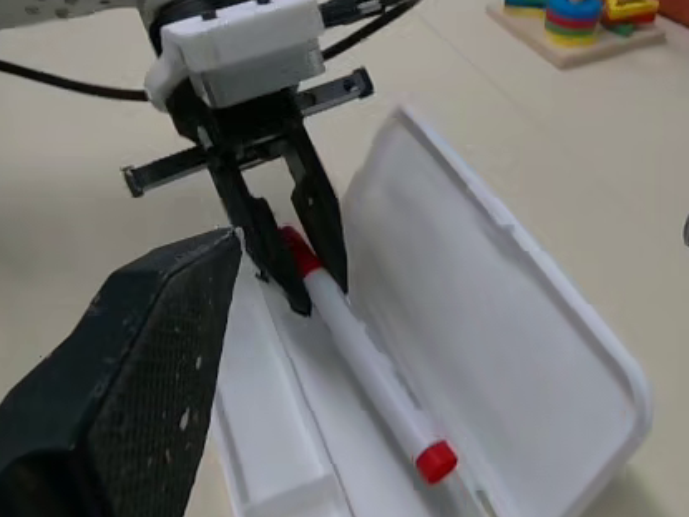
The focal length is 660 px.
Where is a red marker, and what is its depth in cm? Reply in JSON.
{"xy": [407, 421], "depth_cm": 24.8}
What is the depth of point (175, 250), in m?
0.088
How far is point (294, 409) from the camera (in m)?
0.296
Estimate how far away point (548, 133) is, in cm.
49.0
